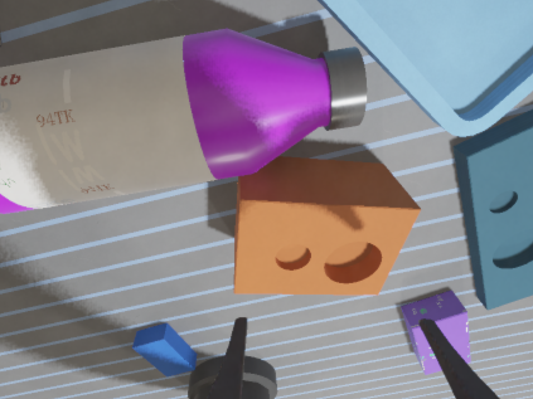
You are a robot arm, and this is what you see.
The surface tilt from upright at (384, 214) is 88°.
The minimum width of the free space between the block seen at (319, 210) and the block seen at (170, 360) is 10.7 centimeters.
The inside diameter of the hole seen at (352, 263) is 3.1 centimeters.
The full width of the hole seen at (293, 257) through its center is 1.8 centimeters.
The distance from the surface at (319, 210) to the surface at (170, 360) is 20.5 centimeters.
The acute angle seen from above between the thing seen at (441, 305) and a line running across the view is 65°.
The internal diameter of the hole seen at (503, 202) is 1.7 centimeters.
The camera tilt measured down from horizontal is 57°.
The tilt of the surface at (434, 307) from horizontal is 90°.
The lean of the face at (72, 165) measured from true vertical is 86°.
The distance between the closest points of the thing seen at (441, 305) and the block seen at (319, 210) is 9.4 centimeters.
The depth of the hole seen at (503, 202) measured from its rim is 0.4 centimeters.
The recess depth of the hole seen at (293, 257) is 0.5 centimeters.
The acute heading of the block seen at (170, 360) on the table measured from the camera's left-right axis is 71°.
